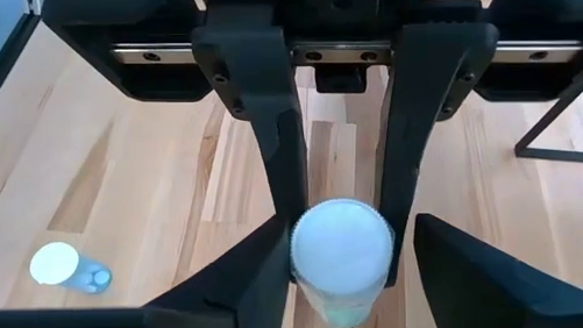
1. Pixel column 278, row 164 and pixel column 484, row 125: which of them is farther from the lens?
pixel column 484, row 125
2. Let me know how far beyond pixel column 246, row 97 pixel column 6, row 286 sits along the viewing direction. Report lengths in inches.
7.3
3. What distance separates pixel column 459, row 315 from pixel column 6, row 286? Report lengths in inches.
13.8
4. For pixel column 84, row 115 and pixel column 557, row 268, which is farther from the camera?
pixel column 84, row 115
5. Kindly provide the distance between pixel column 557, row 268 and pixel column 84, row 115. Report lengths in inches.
18.0
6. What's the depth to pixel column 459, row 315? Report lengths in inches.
3.0
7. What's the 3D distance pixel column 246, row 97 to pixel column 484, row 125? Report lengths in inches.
12.8
